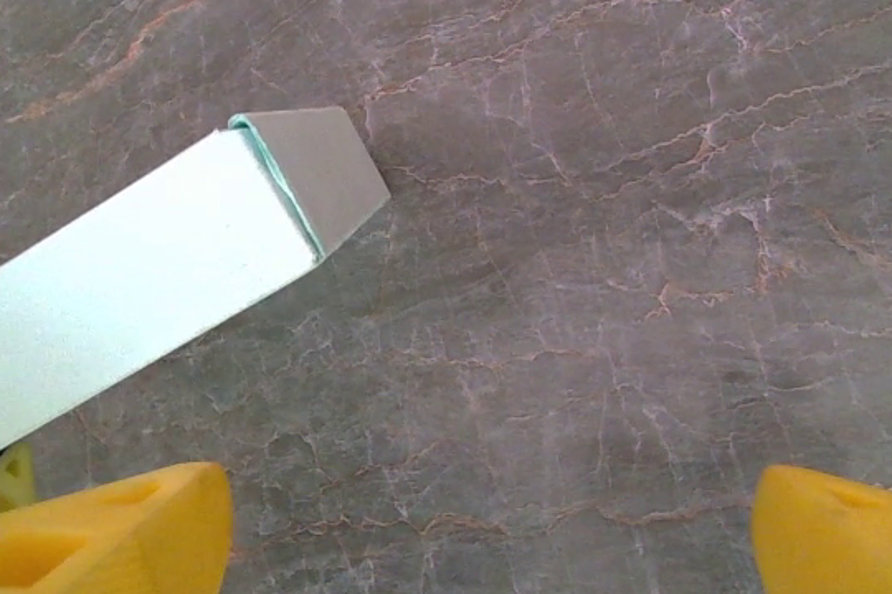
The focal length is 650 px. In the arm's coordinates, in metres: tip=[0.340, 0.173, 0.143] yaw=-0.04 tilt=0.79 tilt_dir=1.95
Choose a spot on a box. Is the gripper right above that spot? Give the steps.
Box: at (121, 282)
Going straight down, the gripper lands at: (644, 452)
Gap right in the picture ≈ -0.113 m
Gap up in the picture ≈ 0.045 m
Picture right, in the arm's axes = (cos(yaw), sin(yaw)) = (cos(-0.04), sin(-0.04)) = (0.999, -0.040)
Picture up, in the arm's axes = (-sin(yaw), cos(yaw)) = (0.040, 0.999)
Move = gap right × picture right + gap up × picture up = -0.113 × (0.999, -0.040) + 0.045 × (0.040, 0.999) = (-0.111, 0.049) m
New position = tip + move = (0.340, 0.173) + (-0.111, 0.049) = (0.229, 0.222) m
Length of the move = √((-0.111)² + 0.049²) = 0.121 m
Lined up (within 0.02 m)? 0.121 ≥ 0.02, so no
